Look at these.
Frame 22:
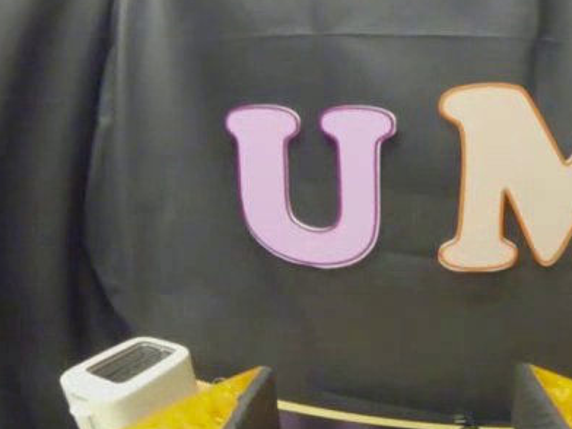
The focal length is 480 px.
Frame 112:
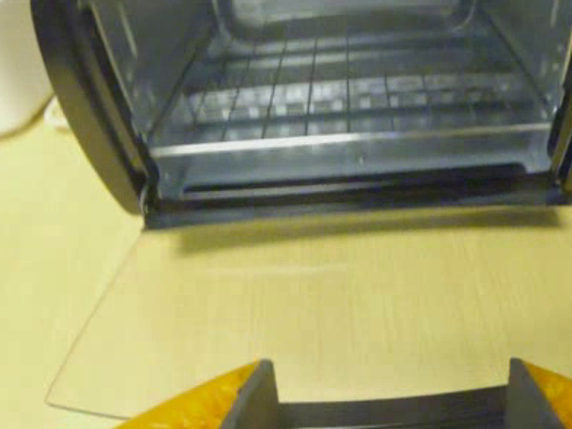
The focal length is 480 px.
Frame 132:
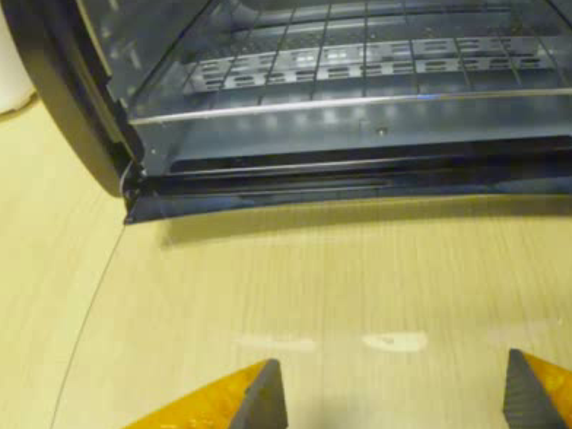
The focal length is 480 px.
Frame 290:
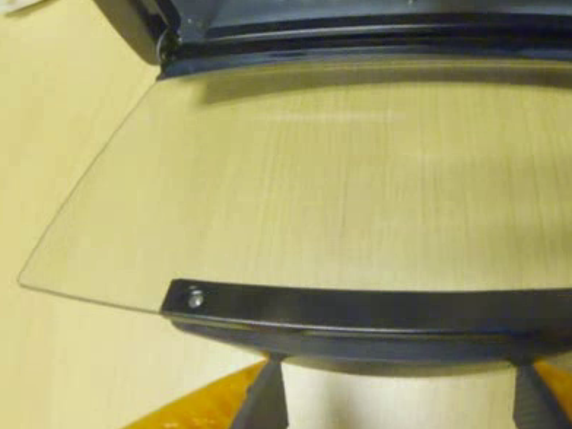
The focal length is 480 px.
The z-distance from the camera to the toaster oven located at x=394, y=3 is 23.4 cm.
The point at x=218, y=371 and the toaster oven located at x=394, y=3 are 23.8 cm apart.
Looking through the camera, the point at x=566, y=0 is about 20.4 cm away.
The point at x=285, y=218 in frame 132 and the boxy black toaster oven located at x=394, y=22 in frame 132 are 18.7 cm apart.
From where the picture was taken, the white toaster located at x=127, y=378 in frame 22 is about 68.1 cm away.
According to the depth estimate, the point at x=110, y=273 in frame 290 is 26.2 cm from the camera.
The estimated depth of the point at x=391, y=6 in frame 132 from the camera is 34.2 cm.
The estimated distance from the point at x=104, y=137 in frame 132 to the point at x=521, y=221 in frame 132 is 23.1 cm.
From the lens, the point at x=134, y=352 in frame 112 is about 28.1 cm away.
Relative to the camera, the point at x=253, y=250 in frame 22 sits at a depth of 87.5 cm.
